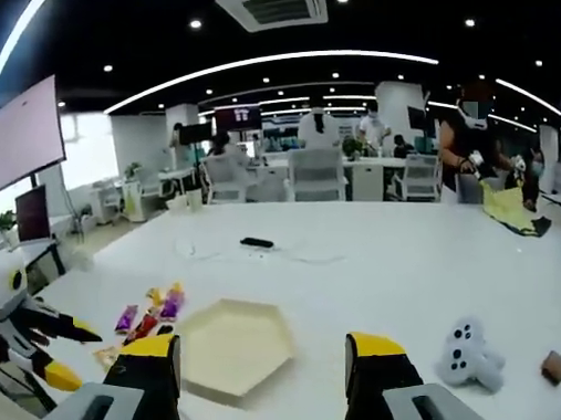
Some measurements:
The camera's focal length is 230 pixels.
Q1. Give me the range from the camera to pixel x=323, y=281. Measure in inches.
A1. 20.6 in or so.

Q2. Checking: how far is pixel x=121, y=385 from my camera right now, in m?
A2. About 0.042 m from the camera.

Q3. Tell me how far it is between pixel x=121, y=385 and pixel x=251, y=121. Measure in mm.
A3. That's roughly 3169 mm.

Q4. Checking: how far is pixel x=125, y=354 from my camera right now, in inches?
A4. I'd say 2.4 in.

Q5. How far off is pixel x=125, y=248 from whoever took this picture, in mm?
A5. 783 mm, roughly.

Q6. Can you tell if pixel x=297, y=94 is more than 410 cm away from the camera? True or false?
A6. True

